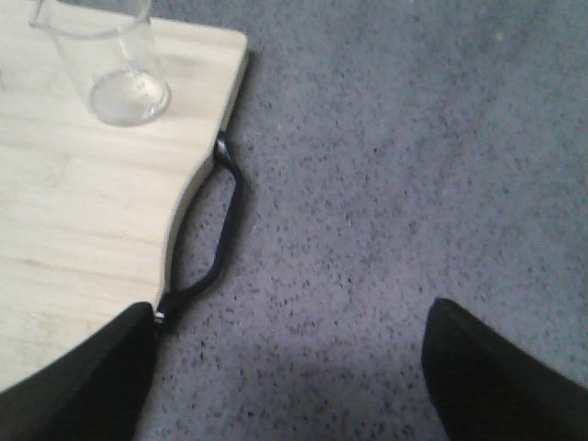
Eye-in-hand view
Measured only along the gripper's pointing direction, how far away from the fingertips is the black strap handle? In centimeters, please. Round it. Write numbers in words.
seven centimetres

Say whether the arm needs to shift left or right to align with the black strap handle.
left

